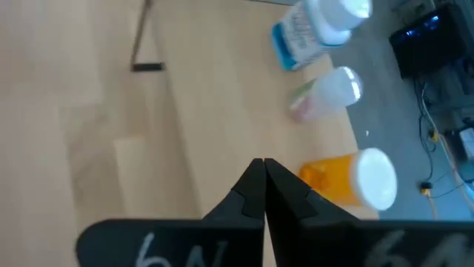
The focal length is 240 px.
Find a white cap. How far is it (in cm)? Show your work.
Pixel: (372, 170)
Opposite edges: (373, 148), (373, 208)
Apparent span = 208 - 148 = 60 px
Actual span ≈ 4.5 cm
Distance = focal length · actual span / apparent span = 240 · 4.5 / 60 = 18.0 cm
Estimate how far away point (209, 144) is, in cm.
19.2
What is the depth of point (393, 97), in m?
2.273
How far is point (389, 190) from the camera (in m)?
0.181
